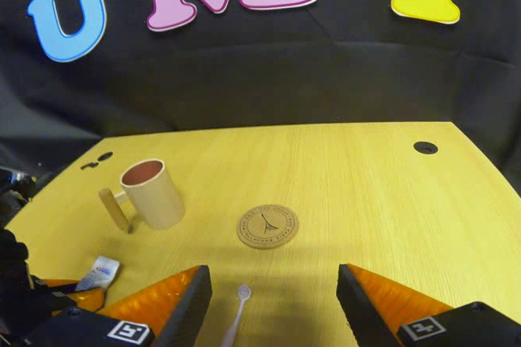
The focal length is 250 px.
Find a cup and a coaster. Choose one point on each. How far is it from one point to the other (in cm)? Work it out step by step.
Cup: pixel (152, 193), depth ≈ 32.9 cm
Coaster: pixel (267, 226), depth ≈ 34.9 cm
Offset in the image plane ≈ 16.9 cm
Depth offset = 34.9 - 32.9 = 2.0 cm
Total distance = √(offset in the image plane² + depth offset²) = √(16.9² + 2.0²) = 17.0 cm
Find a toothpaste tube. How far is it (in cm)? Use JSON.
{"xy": [99, 273], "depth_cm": 27.4}
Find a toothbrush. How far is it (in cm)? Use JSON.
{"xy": [225, 341], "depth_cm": 19.5}
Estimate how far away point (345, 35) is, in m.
0.45
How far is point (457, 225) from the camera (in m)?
0.28
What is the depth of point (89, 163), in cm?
61.7
